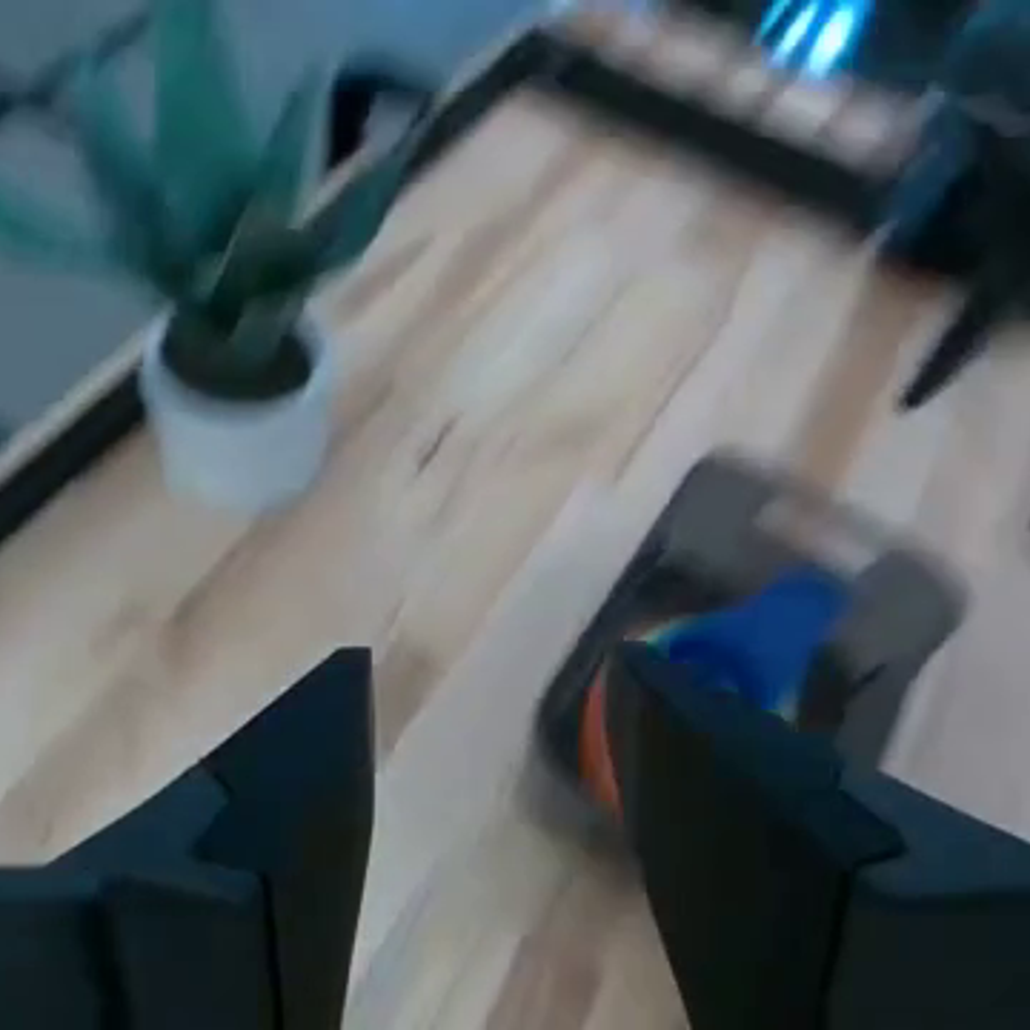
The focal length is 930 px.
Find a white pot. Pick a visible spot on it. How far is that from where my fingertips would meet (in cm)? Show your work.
Where the fingertips would meet: pixel (489, 688), depth: about 11.0 cm
White pot: pixel (238, 444), depth: about 46.7 cm
Forward = object depth - fingertip depth = 46.7 - 11.0 = 35.7 cm
Right of the fingertips: about -9.3 cm
Down from the fingertips: about -6.0 cm
Total distance = sqrt(forward^2 + right^2 + down^2) = sqrt(35.7^2 + (-9.3)^2 + (-6.0)^2) = 37.4 cm
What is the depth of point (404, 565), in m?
0.50
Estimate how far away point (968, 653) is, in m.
0.50
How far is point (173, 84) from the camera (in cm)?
38.5
